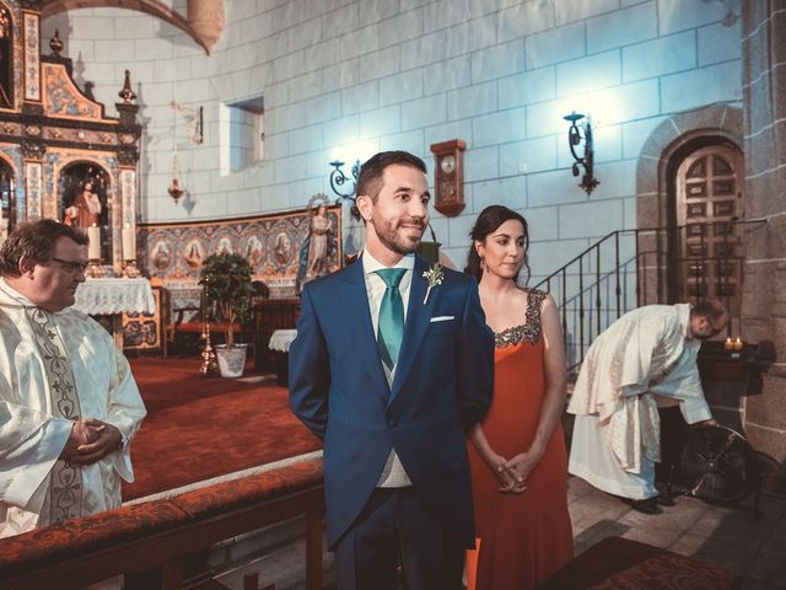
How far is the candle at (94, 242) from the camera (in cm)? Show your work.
Endpoints: (93, 225), (95, 260)
Real span ≈ 36.5 cm
Apparent span = √((95 − 93)² + (260 − 225)²) = 35 px
Focal length ≈ 620 px
Distance = focal length × real span / apparent span = 620 × 36.5 / 35 = 646.6 cm
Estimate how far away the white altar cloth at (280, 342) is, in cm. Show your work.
Endpoints: (269, 338), (294, 338)
Real span ≈ 26.0 cm
Apparent span = 294 − 269 = 25 px
Distance = focal length × real span / apparent span = 620 × 26.0 / 25 = 644.8 cm
